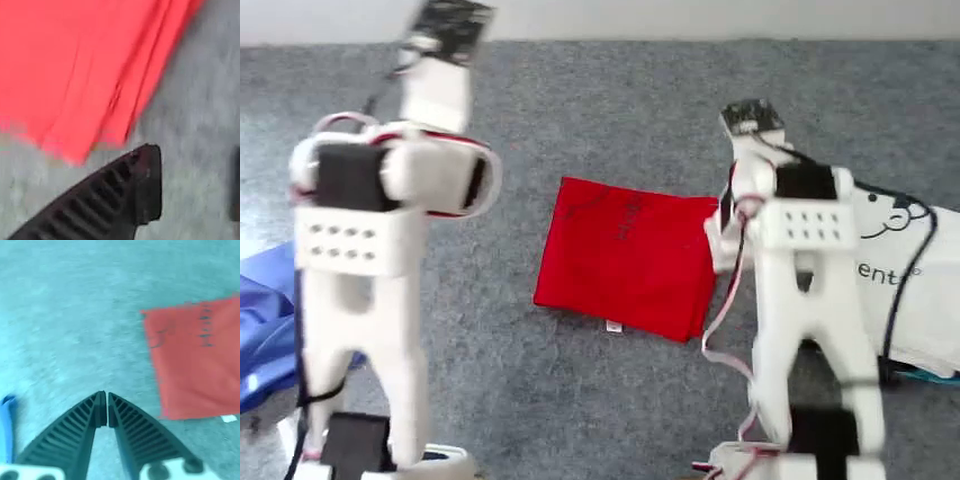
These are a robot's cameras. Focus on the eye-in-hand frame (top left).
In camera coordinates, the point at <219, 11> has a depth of 7.7 inches.
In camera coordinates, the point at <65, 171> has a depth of 9.0 inches.
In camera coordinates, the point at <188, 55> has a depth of 8.0 inches.
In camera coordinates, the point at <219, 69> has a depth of 8.0 inches.
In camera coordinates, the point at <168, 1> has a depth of 7.1 inches.
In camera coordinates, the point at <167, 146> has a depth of 8.6 inches.
